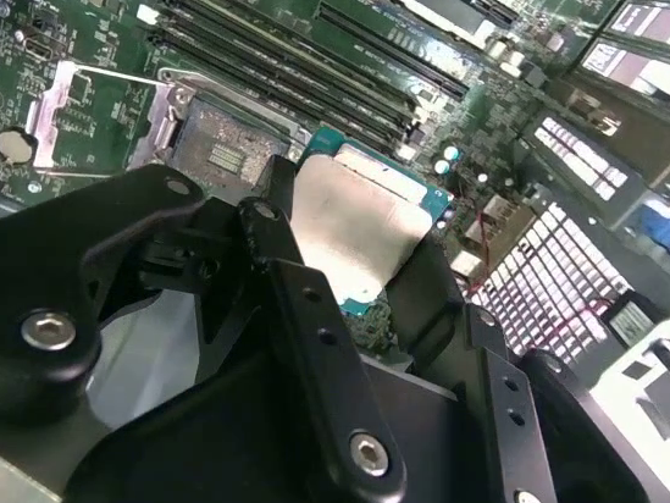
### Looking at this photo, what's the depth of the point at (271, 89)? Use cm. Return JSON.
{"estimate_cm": 26.2}

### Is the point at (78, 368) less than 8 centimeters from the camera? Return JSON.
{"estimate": true}

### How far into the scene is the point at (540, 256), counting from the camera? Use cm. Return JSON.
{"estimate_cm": 25.0}

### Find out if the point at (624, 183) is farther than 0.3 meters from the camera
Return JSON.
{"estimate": false}

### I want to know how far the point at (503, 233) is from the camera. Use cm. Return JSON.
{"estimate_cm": 28.7}

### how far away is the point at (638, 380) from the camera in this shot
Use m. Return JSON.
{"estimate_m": 0.170}

